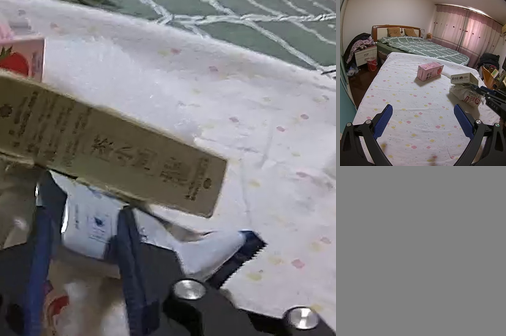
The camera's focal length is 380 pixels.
Question: How far from the camera would you say the olive-gold carton seen at column 95, row 150 is?
Answer: 142 mm

Question: Give me the depth of pixel column 184, row 174.
Answer: 166 mm

Question: How far does the camera sit from pixel column 292, row 147?
Answer: 318 mm

Question: depth of pixel column 58, row 137
Answer: 134 mm

Question: Pixel column 218, row 26 and pixel column 301, row 181: which is further from the camera?
Answer: pixel column 218, row 26

Question: please estimate depth for pixel column 119, row 97
Answer: 301 mm

Question: Camera-to-pixel column 332, row 164 range?
Answer: 312 mm

